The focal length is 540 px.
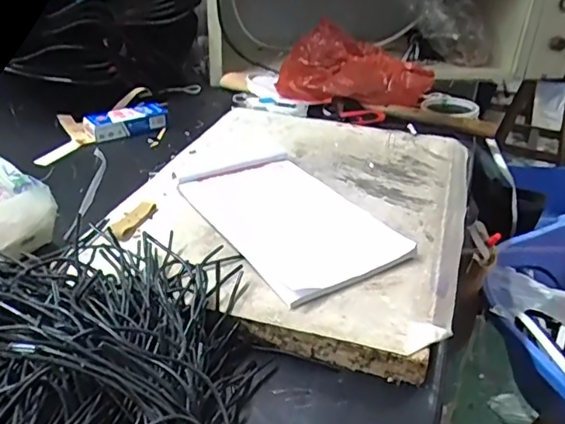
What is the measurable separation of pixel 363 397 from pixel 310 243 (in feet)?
0.743

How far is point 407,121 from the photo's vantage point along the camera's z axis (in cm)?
75.7

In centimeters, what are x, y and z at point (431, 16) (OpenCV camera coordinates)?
(28.9, -37.8, 103.7)

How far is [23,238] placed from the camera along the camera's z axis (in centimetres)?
45.9

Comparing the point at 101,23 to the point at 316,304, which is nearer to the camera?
the point at 316,304

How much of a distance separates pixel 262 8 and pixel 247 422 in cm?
126.5

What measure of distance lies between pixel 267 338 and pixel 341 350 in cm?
5.4

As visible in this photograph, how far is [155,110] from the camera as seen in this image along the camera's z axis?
29.26 inches

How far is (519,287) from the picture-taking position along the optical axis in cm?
58.7

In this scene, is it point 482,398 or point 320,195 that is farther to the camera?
point 482,398

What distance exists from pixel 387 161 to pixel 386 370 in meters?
0.307

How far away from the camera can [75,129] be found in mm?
721

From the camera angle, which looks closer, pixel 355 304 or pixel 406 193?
pixel 355 304

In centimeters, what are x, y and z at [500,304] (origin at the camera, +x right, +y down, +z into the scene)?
(23.9, 10.1, 58.5)

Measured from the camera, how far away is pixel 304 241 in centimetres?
56.6

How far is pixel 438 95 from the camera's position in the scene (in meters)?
0.880

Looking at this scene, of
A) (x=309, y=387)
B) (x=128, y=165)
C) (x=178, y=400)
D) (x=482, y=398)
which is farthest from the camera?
(x=482, y=398)

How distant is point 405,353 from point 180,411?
15.4cm

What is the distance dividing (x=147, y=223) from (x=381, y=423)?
267mm

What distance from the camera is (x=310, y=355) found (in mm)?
382

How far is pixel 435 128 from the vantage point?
75.3cm

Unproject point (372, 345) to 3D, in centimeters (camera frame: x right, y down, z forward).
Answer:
(6.1, 9.1, 36.2)

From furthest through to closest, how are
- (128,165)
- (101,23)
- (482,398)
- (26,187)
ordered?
1. (482,398)
2. (101,23)
3. (128,165)
4. (26,187)
